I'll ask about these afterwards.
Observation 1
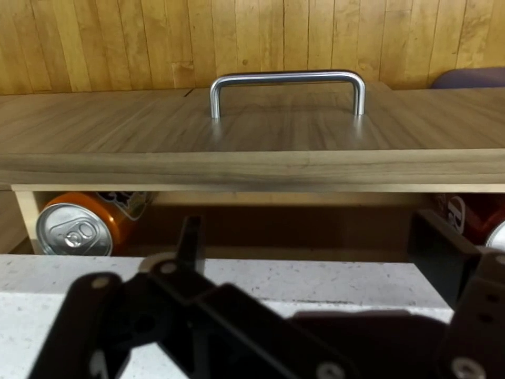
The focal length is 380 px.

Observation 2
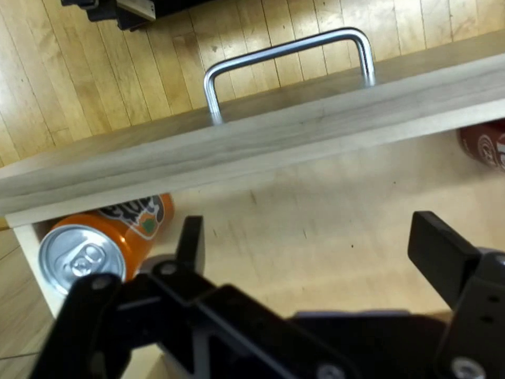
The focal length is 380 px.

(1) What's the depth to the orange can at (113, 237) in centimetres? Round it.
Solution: The orange can at (113, 237) sits about 22 cm away.
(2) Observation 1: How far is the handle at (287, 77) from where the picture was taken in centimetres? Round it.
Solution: Depth: 26 cm.
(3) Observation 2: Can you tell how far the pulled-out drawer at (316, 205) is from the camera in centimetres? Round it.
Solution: Its depth is about 31 cm.
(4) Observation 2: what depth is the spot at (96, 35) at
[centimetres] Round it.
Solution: Estimated at 94 cm.
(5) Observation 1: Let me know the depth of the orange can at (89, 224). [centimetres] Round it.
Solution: It's 25 cm away.
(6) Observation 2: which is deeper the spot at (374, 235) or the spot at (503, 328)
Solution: The spot at (374, 235) is further away.
